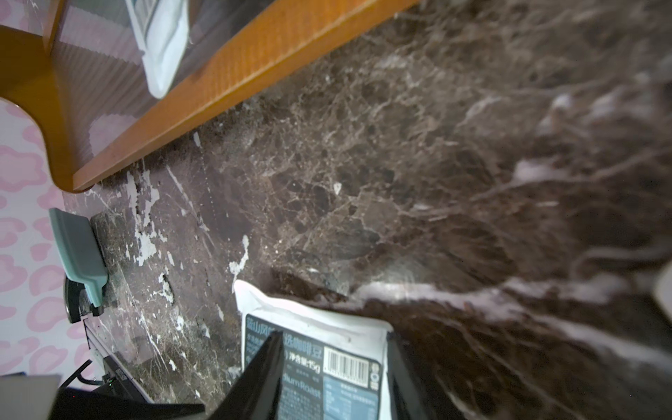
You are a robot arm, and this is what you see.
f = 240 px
Please report the distance between the fingertips and the grey-blue label located at column 318, row 396.
Approximately 3.9 cm.

